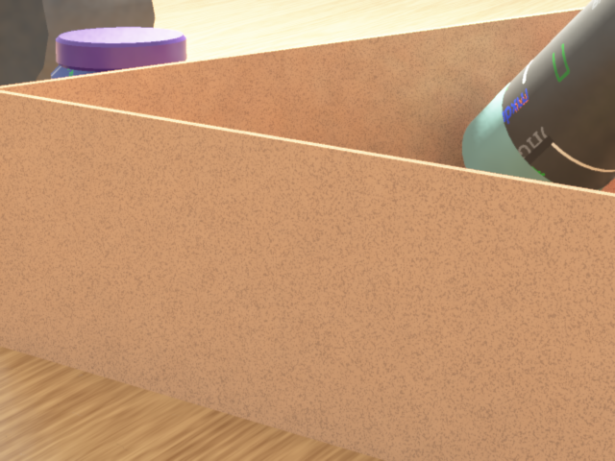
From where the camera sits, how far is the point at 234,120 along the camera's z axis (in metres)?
1.143

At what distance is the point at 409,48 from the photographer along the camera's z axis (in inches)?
48.33

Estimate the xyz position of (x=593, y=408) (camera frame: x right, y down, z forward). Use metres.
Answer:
(0.101, 0.063, 0.802)

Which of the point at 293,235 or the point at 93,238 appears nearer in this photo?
the point at 293,235

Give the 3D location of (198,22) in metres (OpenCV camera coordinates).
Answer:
(-0.109, -0.209, 2.268)

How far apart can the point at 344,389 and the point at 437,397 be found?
5.0 cm

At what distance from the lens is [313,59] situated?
1.177m

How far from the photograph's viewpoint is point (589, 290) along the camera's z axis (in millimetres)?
795

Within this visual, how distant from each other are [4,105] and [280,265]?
184mm

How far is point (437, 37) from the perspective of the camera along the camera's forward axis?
4.076 ft

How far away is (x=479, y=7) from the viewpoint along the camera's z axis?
93.87 inches

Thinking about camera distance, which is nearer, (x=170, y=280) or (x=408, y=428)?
(x=408, y=428)

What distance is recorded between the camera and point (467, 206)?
2.724 ft

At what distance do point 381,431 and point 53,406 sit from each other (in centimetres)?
15.6

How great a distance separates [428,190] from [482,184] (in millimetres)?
27

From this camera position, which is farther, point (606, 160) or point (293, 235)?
point (606, 160)

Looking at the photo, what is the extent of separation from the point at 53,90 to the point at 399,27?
118.8cm

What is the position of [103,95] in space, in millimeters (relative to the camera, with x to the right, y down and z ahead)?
(-97, -64, 1080)

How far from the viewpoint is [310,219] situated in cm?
89.1

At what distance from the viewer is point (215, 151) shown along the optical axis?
925 millimetres

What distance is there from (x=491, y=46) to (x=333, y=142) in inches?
5.22

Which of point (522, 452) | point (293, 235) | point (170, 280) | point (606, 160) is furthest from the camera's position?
point (606, 160)

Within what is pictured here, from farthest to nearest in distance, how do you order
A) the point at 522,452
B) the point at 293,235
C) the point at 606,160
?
the point at 606,160 > the point at 293,235 > the point at 522,452
